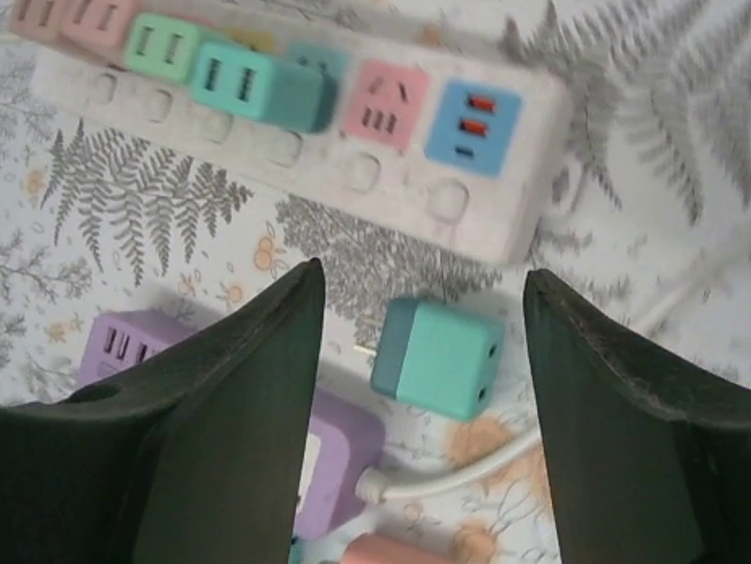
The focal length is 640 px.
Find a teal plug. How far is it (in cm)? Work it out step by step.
Location: (436, 358)
Edges: (379, 342), (494, 374)
Size in pixels = √((494 - 379)² + (374 - 342)²) = 119 px
Physical size ≈ 4.9 cm
Distance = focal length × physical size / size in pixels = 640 × 4.9 / 119 = 26.4 cm
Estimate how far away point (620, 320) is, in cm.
25.4
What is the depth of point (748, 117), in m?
0.245
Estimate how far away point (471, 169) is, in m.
0.253
